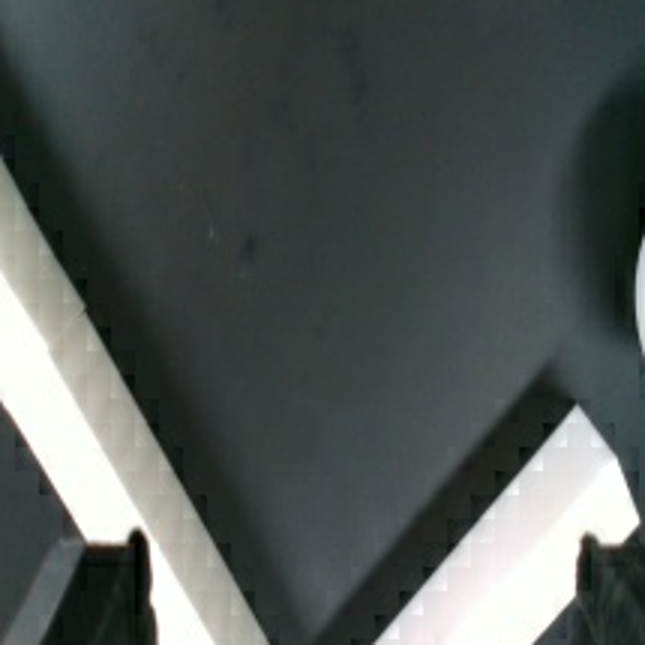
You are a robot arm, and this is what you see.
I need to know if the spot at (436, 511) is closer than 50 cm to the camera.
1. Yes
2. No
1
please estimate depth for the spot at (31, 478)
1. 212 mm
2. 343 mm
1
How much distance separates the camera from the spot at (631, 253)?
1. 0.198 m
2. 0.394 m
1
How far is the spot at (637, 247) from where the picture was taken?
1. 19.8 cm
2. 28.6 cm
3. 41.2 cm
1
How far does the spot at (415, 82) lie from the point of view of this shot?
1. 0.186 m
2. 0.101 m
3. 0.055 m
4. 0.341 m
1
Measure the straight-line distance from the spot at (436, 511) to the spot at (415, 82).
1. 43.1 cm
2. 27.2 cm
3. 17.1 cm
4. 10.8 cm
4
